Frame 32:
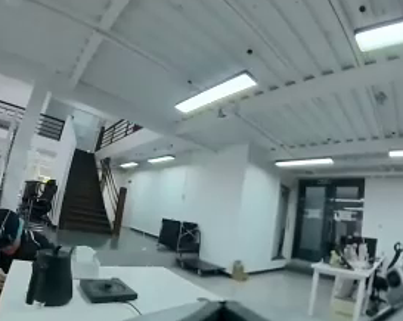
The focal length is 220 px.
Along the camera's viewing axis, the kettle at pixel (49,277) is 51 centimeters out.
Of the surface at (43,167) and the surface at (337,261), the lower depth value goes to the surface at (337,261).
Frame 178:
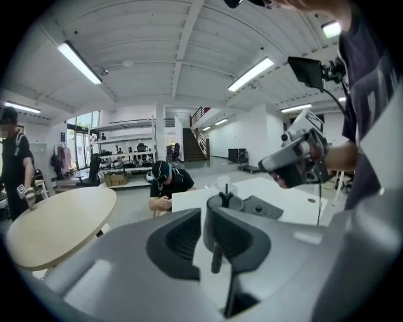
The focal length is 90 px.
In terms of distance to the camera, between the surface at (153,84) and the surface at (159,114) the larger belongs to the surface at (159,114).
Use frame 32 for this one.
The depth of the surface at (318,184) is 555 centimeters.
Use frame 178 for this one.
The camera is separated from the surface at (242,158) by 418 centimeters.
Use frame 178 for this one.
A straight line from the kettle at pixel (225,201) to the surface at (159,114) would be 322 centimeters long.
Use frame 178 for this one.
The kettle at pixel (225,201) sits 23 centimeters from the camera.
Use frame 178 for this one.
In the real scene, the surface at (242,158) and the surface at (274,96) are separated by 283 centimeters, point to point.
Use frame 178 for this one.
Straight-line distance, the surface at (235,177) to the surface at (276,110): 346 centimeters.
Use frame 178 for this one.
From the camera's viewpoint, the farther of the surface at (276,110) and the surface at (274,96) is the surface at (276,110).
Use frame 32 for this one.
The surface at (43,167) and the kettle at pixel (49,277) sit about 826 centimeters from each other.
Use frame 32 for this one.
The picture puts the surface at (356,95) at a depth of 245 centimeters.
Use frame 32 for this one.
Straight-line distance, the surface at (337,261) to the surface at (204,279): 236 centimeters.
